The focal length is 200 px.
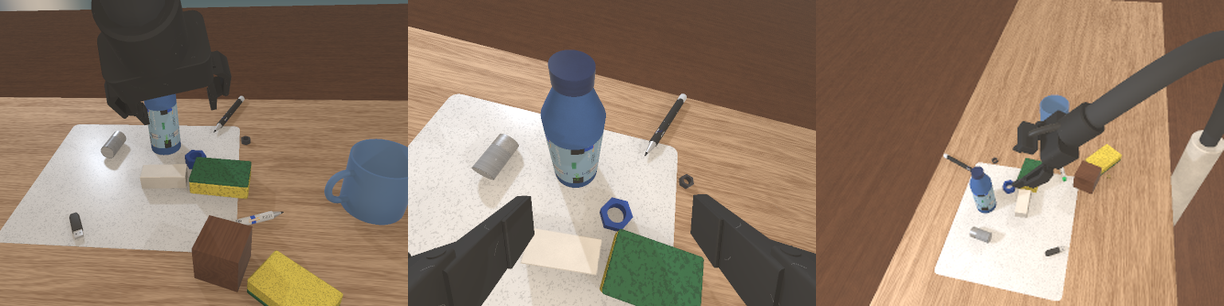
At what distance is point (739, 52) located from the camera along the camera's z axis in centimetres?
222.5

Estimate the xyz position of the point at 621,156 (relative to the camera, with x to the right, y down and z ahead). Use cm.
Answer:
(1.2, 0.5, 27.9)

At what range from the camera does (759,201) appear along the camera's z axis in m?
0.273

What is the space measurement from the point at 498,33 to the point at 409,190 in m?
2.109

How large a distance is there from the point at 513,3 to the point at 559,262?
2.685 m

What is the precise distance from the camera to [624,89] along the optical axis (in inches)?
13.64

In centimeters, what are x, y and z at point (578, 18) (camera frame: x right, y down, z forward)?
(-34.8, -136.9, 212.6)

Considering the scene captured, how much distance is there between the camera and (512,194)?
0.233 metres

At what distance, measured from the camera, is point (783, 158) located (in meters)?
0.317

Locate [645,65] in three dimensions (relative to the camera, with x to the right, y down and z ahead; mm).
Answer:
(301, -799, 1894)

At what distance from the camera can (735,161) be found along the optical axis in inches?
11.86

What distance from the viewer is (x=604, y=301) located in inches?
7.59

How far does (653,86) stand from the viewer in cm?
176.5

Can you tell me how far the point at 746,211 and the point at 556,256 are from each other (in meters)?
0.240

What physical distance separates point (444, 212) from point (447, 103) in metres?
0.159

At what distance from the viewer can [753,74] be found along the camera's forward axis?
2.056m

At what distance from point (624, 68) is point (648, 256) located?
6.067 feet

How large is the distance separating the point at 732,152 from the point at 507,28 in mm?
2259
